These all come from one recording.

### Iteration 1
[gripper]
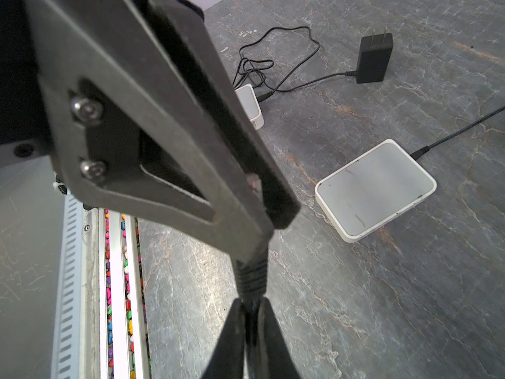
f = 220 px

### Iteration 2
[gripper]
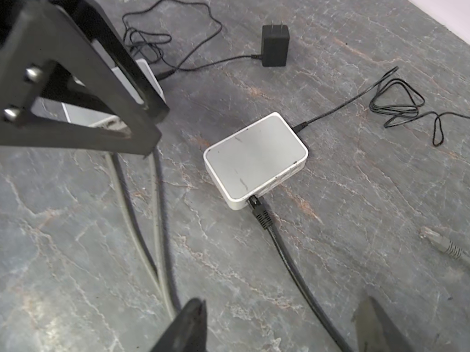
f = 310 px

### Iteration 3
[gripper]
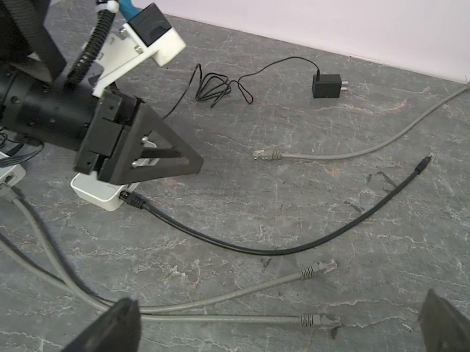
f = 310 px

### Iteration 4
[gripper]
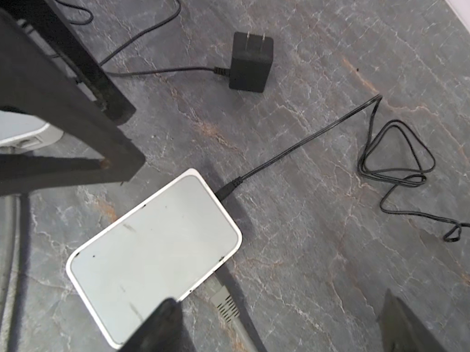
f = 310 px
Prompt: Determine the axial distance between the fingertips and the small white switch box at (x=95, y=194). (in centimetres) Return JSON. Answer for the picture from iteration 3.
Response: {"answer_cm": 27.0}

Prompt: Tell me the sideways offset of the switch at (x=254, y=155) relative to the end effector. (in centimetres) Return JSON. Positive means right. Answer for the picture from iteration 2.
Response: {"right_cm": -2.6}

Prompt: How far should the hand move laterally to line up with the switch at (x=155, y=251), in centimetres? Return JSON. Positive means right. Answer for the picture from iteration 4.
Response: {"right_cm": -8.7}

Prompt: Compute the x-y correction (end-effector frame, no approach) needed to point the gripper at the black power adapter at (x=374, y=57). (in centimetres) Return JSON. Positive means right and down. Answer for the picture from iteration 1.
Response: {"right_cm": 16.2, "down_cm": -10.1}

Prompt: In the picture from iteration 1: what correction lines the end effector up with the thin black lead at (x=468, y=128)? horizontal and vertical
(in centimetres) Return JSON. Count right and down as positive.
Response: {"right_cm": 24.8, "down_cm": -3.2}

